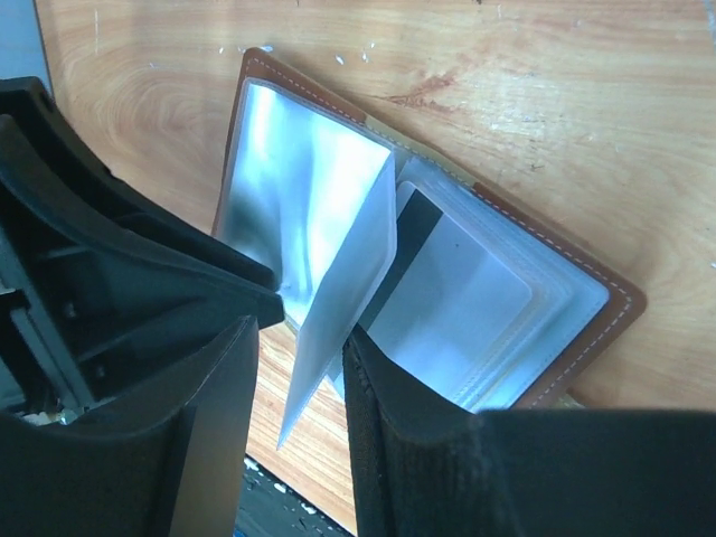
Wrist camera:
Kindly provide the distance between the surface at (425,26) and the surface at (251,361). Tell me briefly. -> roughly 4.6 in
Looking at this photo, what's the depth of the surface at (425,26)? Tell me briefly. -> Around 6.0 in.
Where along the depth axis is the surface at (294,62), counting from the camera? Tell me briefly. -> 7.3 in or so.
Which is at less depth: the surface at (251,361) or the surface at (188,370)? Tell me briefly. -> The surface at (188,370), it seems.
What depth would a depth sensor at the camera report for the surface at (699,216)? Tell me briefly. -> Estimated at 5.0 in.
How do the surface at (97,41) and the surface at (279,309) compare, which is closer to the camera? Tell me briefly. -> Looks like the surface at (279,309).
